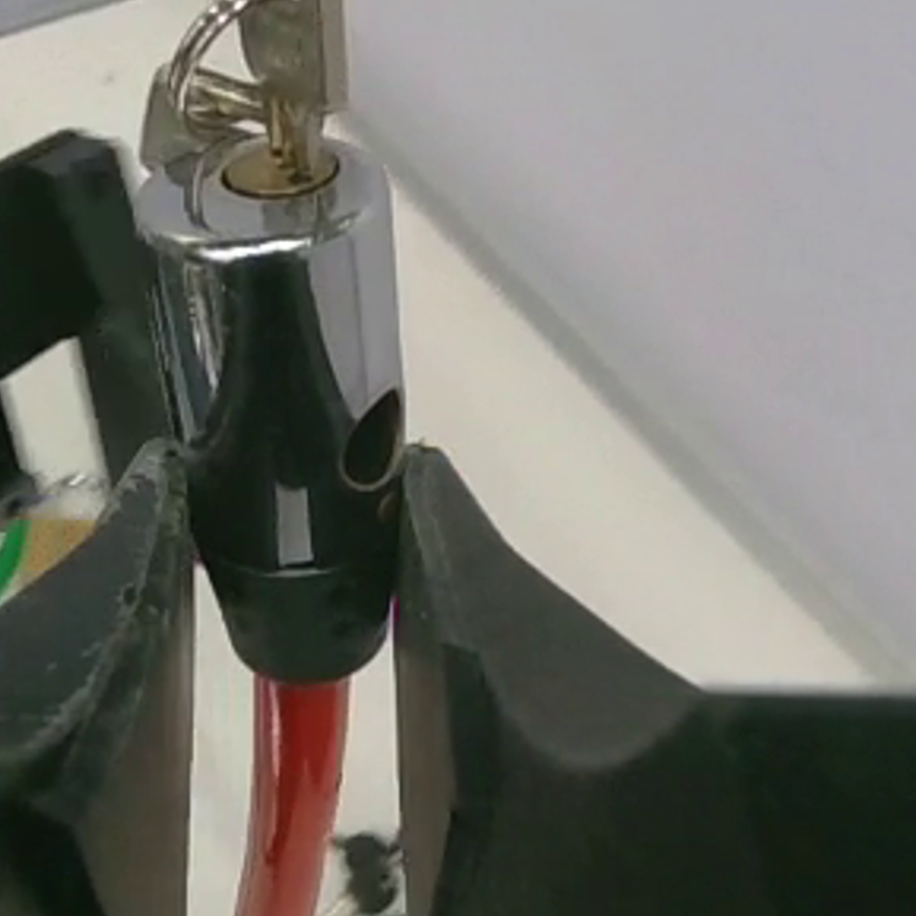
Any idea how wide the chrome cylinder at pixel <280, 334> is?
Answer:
Approx. 2.3 cm.
